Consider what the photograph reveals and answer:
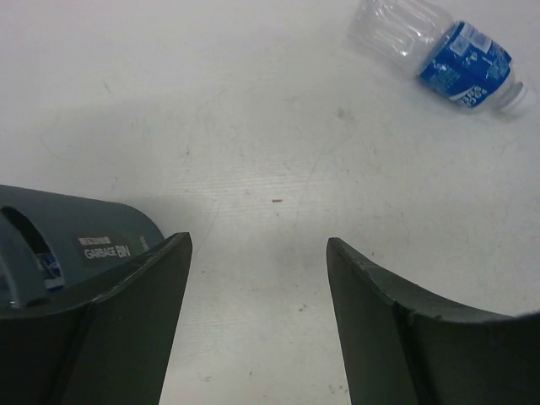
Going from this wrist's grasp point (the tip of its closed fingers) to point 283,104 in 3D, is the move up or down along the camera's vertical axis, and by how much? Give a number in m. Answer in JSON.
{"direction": "up", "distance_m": 0.139}

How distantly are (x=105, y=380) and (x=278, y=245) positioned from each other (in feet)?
1.061

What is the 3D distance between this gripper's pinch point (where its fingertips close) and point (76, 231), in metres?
0.161

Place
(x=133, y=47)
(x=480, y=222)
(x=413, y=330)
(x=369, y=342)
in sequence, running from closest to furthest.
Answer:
(x=413, y=330) → (x=369, y=342) → (x=480, y=222) → (x=133, y=47)

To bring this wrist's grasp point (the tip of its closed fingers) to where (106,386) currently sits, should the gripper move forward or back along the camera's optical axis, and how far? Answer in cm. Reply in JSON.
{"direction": "back", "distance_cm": 7.1}

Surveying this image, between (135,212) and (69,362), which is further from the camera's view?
(135,212)

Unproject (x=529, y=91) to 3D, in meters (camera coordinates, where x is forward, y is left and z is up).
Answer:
(0.339, -0.270, 0.119)

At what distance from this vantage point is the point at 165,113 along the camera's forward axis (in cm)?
40.8

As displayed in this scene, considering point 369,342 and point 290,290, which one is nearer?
point 369,342

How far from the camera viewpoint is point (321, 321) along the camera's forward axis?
15.39 inches

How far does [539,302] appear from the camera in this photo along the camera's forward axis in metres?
0.372

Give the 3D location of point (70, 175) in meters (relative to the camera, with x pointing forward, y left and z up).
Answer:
(0.416, 0.250, 0.039)

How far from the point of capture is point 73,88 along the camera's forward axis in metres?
0.417

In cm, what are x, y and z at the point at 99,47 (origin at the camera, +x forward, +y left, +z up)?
(41.6, 21.4, 20.1)

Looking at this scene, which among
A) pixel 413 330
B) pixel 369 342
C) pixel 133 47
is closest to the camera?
pixel 413 330

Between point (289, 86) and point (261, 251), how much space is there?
0.200 meters

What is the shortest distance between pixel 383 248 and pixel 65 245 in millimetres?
318

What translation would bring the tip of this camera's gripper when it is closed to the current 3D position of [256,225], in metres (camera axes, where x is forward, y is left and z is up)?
(0.249, 0.010, -0.006)

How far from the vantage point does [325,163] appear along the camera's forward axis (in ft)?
1.289

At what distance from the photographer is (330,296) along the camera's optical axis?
390 millimetres

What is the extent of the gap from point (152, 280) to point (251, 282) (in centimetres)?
30.2

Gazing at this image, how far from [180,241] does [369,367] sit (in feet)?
0.273

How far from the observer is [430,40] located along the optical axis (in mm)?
384

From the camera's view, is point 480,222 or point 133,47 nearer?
point 480,222

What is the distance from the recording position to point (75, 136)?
0.416 metres

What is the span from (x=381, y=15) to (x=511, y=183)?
0.247 metres

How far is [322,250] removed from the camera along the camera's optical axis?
1.285 feet
